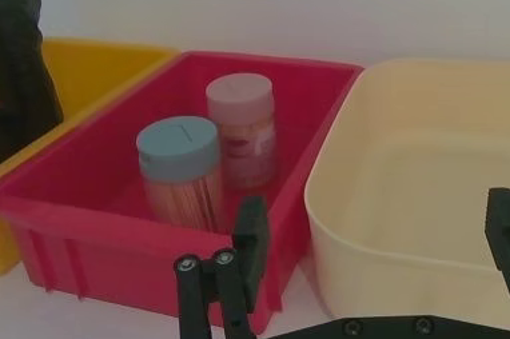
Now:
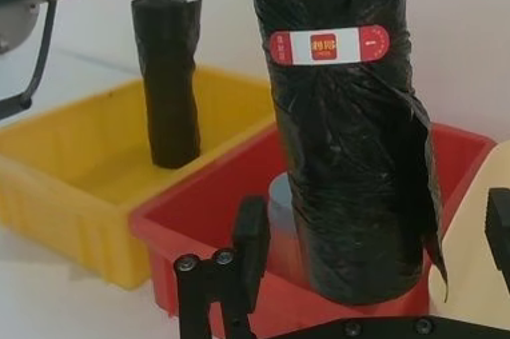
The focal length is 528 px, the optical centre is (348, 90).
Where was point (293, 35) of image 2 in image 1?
moved
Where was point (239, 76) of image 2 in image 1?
[90, 43]
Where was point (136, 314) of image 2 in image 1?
[10, 297]
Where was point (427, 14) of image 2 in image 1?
out of view
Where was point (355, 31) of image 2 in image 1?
moved
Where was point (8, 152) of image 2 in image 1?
out of view
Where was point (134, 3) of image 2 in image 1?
out of view
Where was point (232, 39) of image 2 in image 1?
[84, 3]
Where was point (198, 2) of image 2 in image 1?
out of view
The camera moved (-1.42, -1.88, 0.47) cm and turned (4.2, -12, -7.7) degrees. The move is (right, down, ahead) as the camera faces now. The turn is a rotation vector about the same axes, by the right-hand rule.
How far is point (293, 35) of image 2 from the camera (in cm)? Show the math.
In image 1: it moved, so can't triangulate
Depth by eye ≈ 14.5 cm
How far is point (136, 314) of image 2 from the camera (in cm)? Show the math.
In image 1: (10, 297)
Lens distortion: small
Without the rotation = (10, 297) rotated by (-4.2, 12, 7.7) degrees = (118, 281)
Disparity in y = 281 − 314 = -33 px
Pixels from centre = 281 − 90 = 191 px
Depth = (focal length × move down − pixels from centre × move ahead) ÷ disparity = (528 × (-1.88) − 191 × 0.47) ÷ (-33) = (-992.64 − 89.77) ÷ (-33) = -1082.41 ÷ (-33) = 32.8 cm
